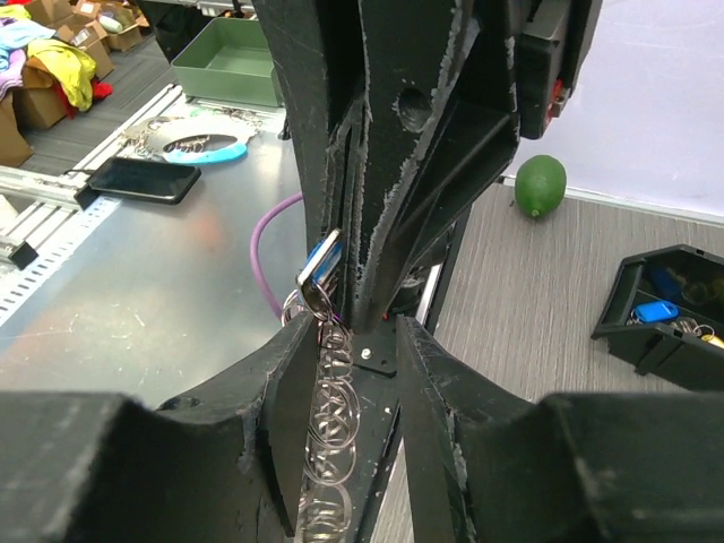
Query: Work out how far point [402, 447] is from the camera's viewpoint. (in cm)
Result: I'd estimate 41.1 centimeters.
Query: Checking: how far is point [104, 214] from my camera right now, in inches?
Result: 24.5 inches or so.
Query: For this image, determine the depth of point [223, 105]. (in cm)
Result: Roughly 78.0 centimeters.
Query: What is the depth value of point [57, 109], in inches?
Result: The camera is 88.3 inches from point [57, 109].
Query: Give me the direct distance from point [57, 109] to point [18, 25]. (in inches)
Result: I'd say 14.8 inches.
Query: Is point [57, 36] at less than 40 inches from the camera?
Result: no
